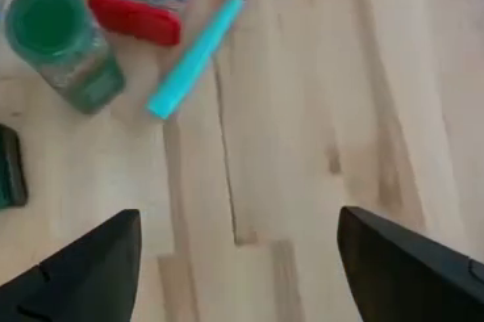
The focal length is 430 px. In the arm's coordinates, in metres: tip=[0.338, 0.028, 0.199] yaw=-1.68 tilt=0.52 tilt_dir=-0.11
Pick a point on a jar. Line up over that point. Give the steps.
Jar: pixel (59, 44)
Going straight down, the gripper lands at: (224, 230)
Gap right in the picture ≈ -0.086 m
Gap up in the picture ≈ 0.093 m
Picture right, in the arm's axes = (cos(yaw), sin(yaw)) = (cos(-1.68), sin(-1.68)) = (-0.109, -0.994)
Picture up, in the arm's axes = (-sin(yaw), cos(yaw)) = (0.994, -0.109)
Move = gap right × picture right + gap up × picture up = -0.086 × (-0.109, -0.994) + 0.093 × (0.994, -0.109) = (0.102, 0.075) m
Goal = tip + move = (0.338, 0.028) + (0.102, 0.075) = (0.440, 0.103) m
Length of the move = √(0.102² + 0.075²) = 0.127 m
Already lined up (within 0.02 m)? 0.127 ≥ 0.02, so no
